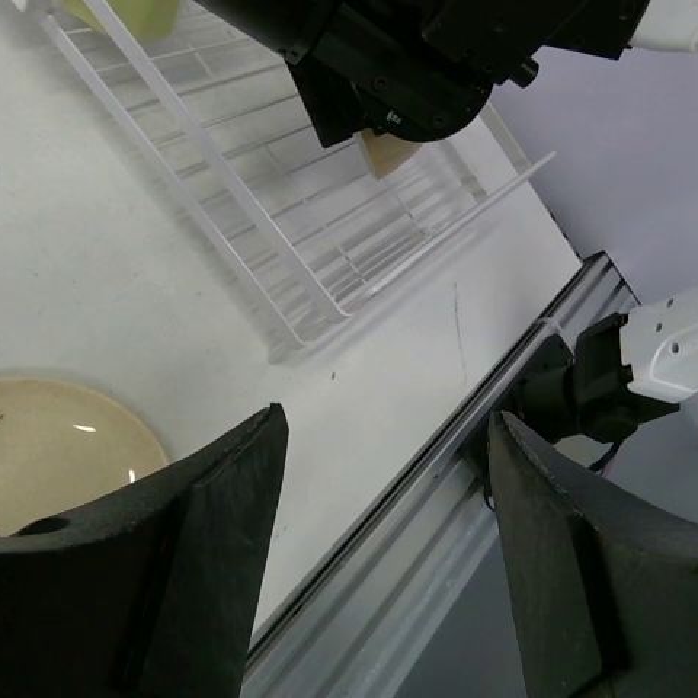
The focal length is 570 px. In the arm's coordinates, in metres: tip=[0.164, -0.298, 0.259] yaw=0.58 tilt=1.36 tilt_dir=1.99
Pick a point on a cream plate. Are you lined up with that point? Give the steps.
Cream plate: pixel (37, 447)
Where the gripper would land if it went straight down: (143, 521)
Offset right in the picture ≈ -0.062 m
Offset up in the picture ≈ 0.033 m
Picture right, in the arm's axes = (cos(yaw), sin(yaw)) = (cos(0.58), sin(0.58)) = (0.836, 0.548)
Picture up, in the arm's axes = (-sin(yaw), cos(yaw)) = (-0.548, 0.836)
Move = offset right * picture right + offset up * picture up = -0.062 * (0.836, 0.548) + 0.033 * (-0.548, 0.836) = (-0.070, -0.006) m
Goal = tip + move = (0.164, -0.298) + (-0.070, -0.006) = (0.094, -0.304) m
Length of the move = sqrt((-0.070)^2 + (-0.006)^2) = 0.070 m
Lined up (within 0.02 m)? 0.070 >= 0.02, so no
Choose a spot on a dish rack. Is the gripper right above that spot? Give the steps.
Dish rack: pixel (314, 236)
Where the gripper would land if it went straight down: (143, 521)
Offset right in the picture ≈ 0.087 m
Offset up in the picture ≈ 0.233 m
Picture right, in the arm's axes = (cos(yaw), sin(yaw)) = (cos(0.58), sin(0.58)) = (0.836, 0.548)
Picture up, in the arm's axes = (-sin(yaw), cos(yaw)) = (-0.548, 0.836)
Move = offset right * picture right + offset up * picture up = 0.087 * (0.836, 0.548) + 0.233 * (-0.548, 0.836) = (-0.055, 0.242) m
Goal = tip + move = (0.164, -0.298) + (-0.055, 0.242) = (0.109, -0.056) m
Length of the move = sqrt((-0.055)^2 + 0.242^2) = 0.248 m
Lined up (within 0.02 m)? 0.248 >= 0.02, so no
